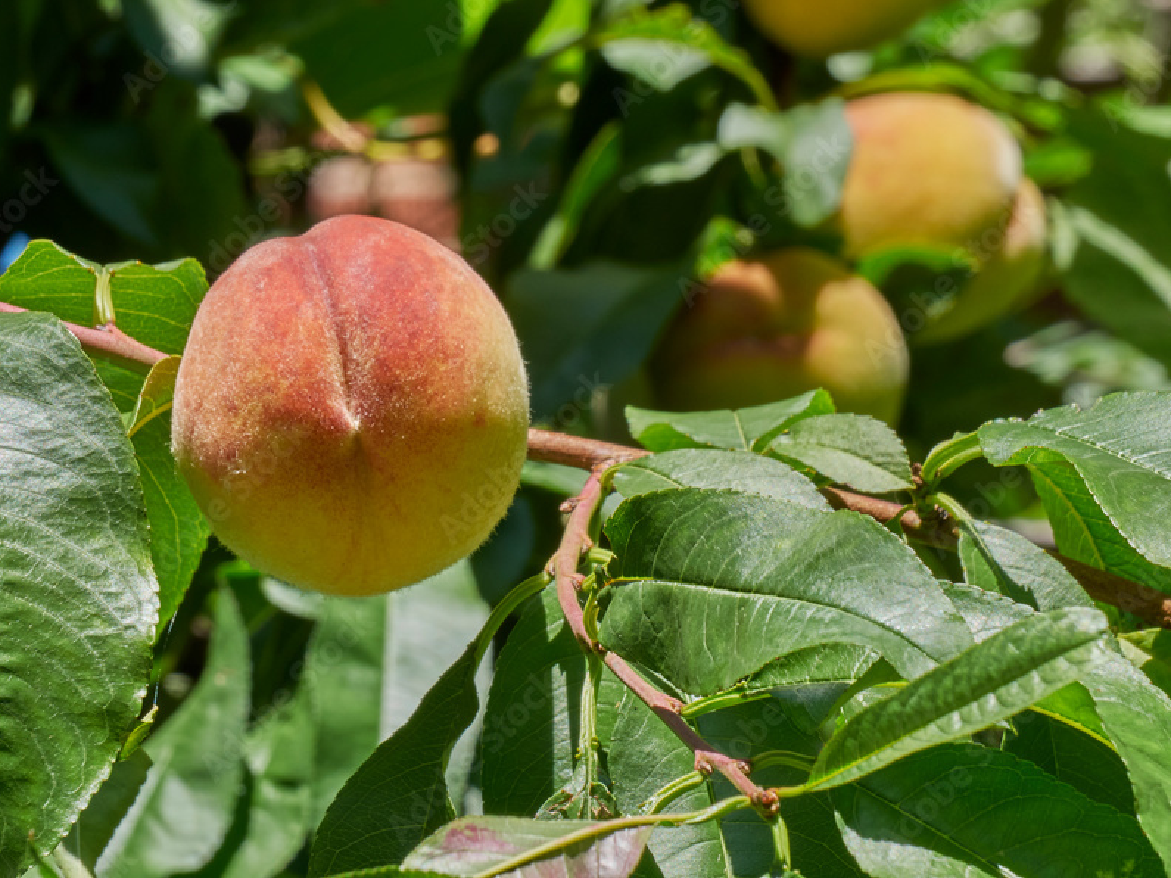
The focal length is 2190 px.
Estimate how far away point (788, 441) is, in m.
0.456
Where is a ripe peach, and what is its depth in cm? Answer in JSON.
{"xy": [352, 407], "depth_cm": 41.7}
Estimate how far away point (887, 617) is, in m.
0.365
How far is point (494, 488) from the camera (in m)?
0.429
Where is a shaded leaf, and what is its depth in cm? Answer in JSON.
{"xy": [763, 587], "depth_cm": 37.8}
